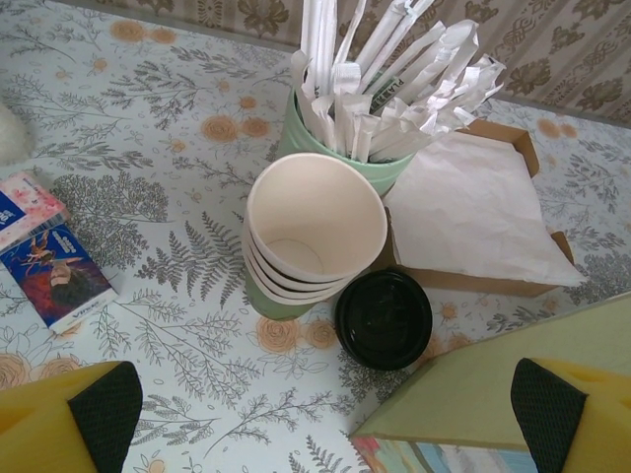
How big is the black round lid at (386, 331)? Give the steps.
Actual size ≈ 8.7 cm
Endpoints: (372, 273), (396, 369)
Size in pixels = √((396 - 372)² + (369 - 273)²) = 99 px
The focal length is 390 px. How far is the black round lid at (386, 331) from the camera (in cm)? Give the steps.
Distance = focal length × actual size / size in pixels = 390 × 8.7 / 99 = 34.3 cm
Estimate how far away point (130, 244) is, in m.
0.356
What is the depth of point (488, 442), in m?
0.168
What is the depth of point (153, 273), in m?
0.349
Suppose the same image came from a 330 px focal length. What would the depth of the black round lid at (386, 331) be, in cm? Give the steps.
Distance = focal length × actual size / size in pixels = 330 × 8.7 / 99 = 29.0 cm
